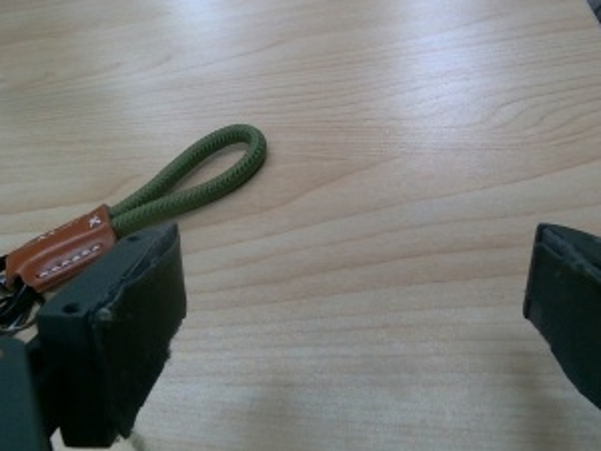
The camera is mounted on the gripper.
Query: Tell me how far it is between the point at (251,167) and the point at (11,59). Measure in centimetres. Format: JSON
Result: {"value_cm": 23.7}
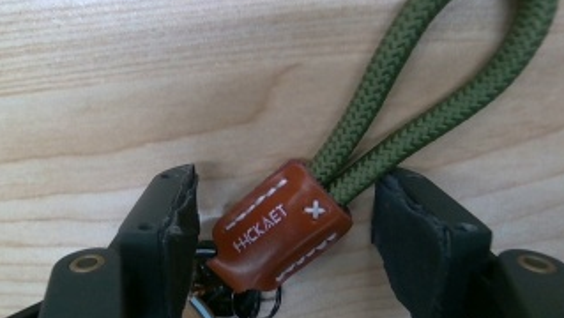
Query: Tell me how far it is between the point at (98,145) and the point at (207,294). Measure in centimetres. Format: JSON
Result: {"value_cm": 5.2}
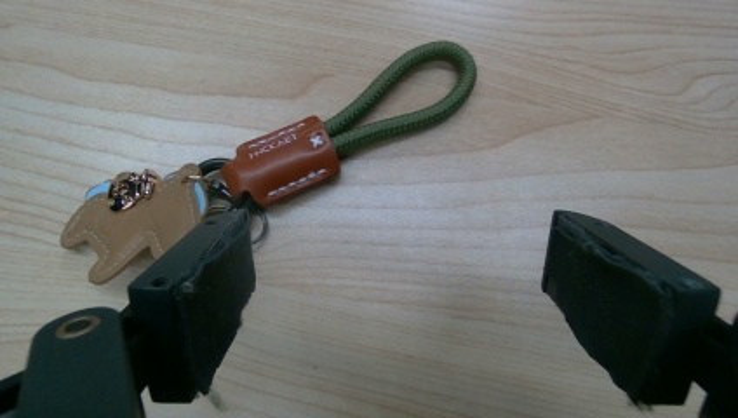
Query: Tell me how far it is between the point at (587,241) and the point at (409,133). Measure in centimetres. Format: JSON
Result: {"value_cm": 8.2}
